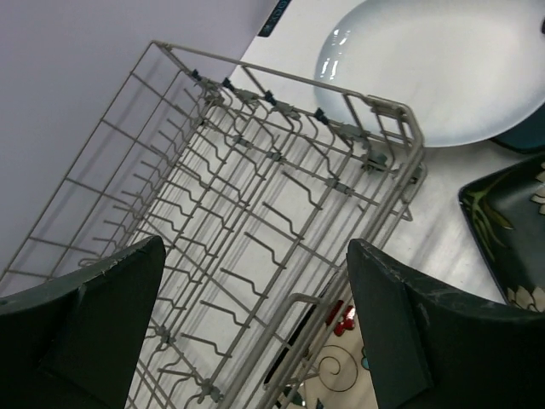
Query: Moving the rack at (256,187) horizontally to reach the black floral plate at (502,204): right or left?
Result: Right.
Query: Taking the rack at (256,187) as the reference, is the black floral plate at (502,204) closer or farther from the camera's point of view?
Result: Closer.
